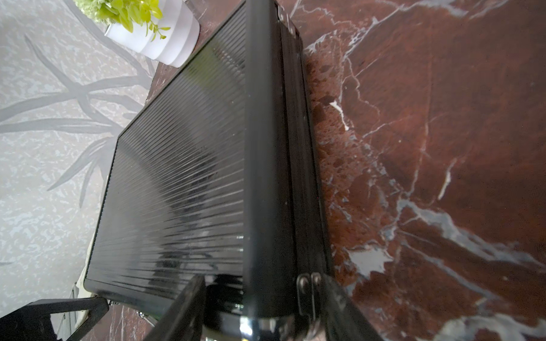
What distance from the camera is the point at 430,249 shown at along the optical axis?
10.5cm

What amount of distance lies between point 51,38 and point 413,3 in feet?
2.115

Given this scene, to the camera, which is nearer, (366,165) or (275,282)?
(275,282)

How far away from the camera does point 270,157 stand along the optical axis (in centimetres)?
9.8

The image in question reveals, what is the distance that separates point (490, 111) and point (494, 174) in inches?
1.13

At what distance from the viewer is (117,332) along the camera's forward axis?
29.0 centimetres

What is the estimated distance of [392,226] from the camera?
0.116m

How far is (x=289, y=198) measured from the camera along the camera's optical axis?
9.7 centimetres

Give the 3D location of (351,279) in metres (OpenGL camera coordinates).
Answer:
(0.045, -0.058, -0.122)

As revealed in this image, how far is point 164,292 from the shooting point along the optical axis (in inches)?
4.85

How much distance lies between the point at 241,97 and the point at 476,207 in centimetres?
12.9

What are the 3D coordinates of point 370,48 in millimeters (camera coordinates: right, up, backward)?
(69, 81, -148)

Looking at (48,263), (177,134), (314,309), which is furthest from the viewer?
(48,263)

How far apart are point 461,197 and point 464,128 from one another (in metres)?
0.033

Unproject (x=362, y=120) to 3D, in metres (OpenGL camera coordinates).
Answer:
(0.059, 0.031, -0.140)

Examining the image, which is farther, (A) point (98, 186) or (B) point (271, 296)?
(A) point (98, 186)

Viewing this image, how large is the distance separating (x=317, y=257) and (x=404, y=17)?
0.153 m

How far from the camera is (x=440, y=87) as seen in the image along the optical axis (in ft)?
0.387

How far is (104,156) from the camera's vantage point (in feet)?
1.649

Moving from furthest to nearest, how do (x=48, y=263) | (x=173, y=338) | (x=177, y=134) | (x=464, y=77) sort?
(x=48, y=263) → (x=177, y=134) → (x=464, y=77) → (x=173, y=338)

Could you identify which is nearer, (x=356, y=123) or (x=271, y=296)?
(x=271, y=296)

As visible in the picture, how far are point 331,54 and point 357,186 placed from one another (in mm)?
104

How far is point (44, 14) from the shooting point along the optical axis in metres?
0.390
